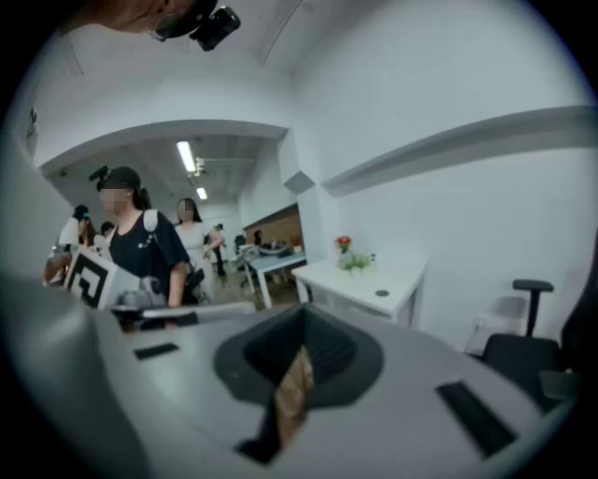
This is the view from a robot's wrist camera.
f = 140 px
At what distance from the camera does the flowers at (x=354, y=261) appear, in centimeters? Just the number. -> 95.1
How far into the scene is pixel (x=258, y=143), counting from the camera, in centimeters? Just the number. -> 290.8
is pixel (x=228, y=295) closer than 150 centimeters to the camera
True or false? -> False.
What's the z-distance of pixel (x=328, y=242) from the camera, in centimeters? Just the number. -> 133.6
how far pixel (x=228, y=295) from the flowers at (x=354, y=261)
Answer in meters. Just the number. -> 2.517
